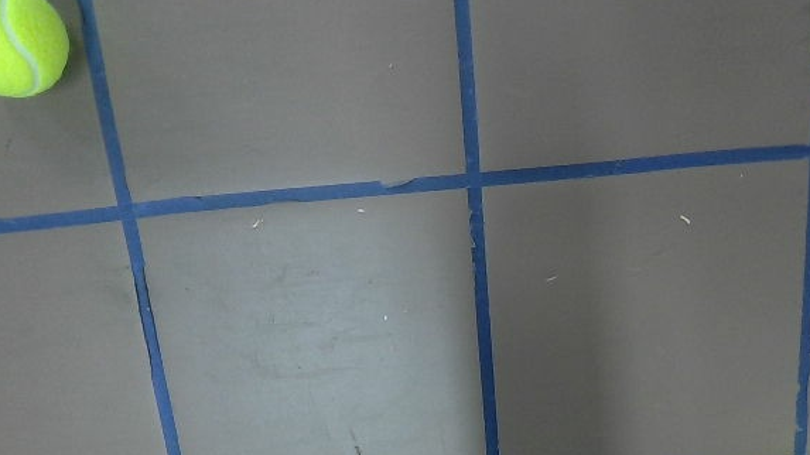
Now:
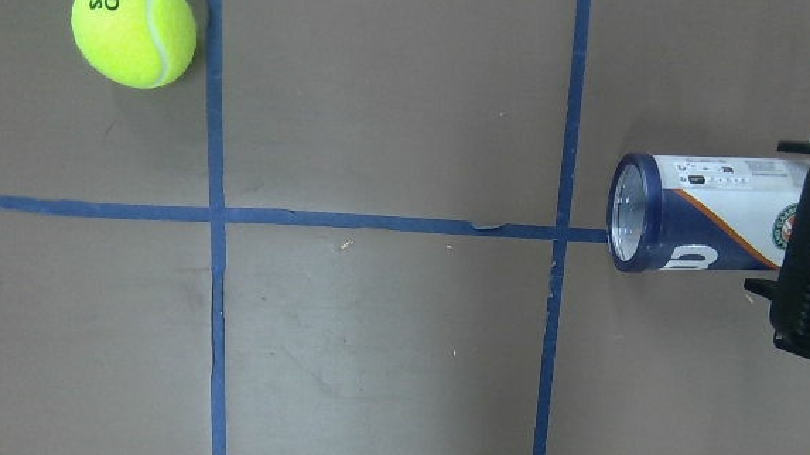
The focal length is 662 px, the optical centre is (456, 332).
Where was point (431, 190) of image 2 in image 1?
[333, 155]
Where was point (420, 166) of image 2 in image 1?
[317, 132]
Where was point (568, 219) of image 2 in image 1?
[479, 164]
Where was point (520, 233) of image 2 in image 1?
[431, 186]
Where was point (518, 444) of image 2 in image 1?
[466, 402]
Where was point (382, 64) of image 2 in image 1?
[260, 34]
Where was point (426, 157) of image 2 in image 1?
[321, 122]
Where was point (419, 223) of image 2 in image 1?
[326, 191]
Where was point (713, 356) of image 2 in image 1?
[655, 286]
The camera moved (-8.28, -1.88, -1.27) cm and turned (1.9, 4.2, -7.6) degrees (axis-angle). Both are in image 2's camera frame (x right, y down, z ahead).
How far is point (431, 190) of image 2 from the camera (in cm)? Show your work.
Match in image 1: (333, 155)
Lens distortion: small
Corrected for the turn = (333, 155) rotated by (-1.9, -4.2, 7.6) degrees = (307, 158)
Disparity in x = 307 - 431 = -124 px
Pixels from centre = 307 - 456 = -149 px
Depth = (focal length * move right - pixels from centre * move ahead) / disparity = (662 * (-8.28) - (-149) * (-1.27)) / (-124) = (-5481.36 - 189.23) / (-124) = -5670.59 / (-124) = 45.7 cm
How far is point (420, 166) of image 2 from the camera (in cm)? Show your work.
Match in image 1: (317, 132)
Lens distortion: small
Corrected for the turn = (317, 132) rotated by (-1.9, -4.2, 7.6) degrees = (294, 133)
Disparity in x = 294 - 420 = -126 px
Pixels from centre = 294 - 456 = -162 px
Depth = (focal length * move right - pixels from centre * move ahead) / disparity = (662 * (-8.28) - (-162) * (-1.27)) / (-126) = (-5481.36 - 205.74) / (-126) = -5687.1 / (-126) = 45.1 cm
